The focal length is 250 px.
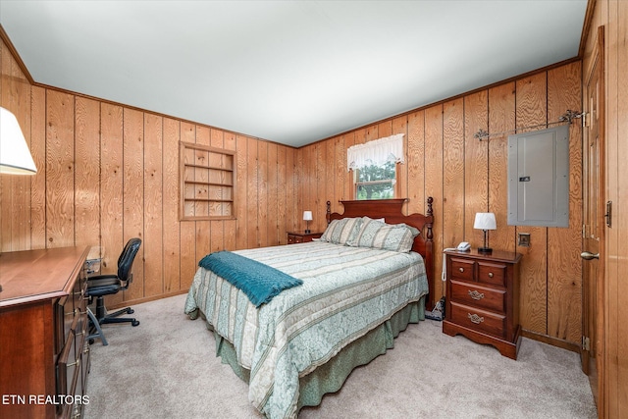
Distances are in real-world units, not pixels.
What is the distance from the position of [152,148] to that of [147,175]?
38 centimetres

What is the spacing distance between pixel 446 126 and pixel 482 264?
167 centimetres

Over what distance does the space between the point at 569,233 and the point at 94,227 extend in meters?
5.03

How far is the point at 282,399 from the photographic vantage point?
135cm

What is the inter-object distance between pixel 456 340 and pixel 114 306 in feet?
12.9

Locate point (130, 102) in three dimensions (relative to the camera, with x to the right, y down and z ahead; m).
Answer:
(-2.30, -1.34, 3.12)

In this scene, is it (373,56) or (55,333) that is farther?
(373,56)

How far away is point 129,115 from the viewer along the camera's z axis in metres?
3.25

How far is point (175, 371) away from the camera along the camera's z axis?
6.31 feet

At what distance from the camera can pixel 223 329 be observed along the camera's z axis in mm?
2002

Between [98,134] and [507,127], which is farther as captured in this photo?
[98,134]

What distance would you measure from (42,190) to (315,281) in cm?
318

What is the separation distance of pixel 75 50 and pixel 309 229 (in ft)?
12.4

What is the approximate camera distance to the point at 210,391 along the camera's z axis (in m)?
1.72

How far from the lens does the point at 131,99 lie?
9.95 ft

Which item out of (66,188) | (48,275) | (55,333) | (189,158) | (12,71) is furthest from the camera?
(189,158)

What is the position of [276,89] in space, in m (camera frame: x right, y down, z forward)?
(-0.42, -1.32, 2.75)

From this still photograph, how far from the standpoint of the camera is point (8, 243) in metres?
2.20

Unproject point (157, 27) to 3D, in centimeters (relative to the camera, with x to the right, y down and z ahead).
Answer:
(-115, -133, 183)

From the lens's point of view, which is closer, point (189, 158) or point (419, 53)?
point (419, 53)

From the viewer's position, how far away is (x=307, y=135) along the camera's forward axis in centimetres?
439

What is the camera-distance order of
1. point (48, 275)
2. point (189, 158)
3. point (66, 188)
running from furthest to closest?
point (189, 158)
point (66, 188)
point (48, 275)

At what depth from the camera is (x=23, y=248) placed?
2.55 metres
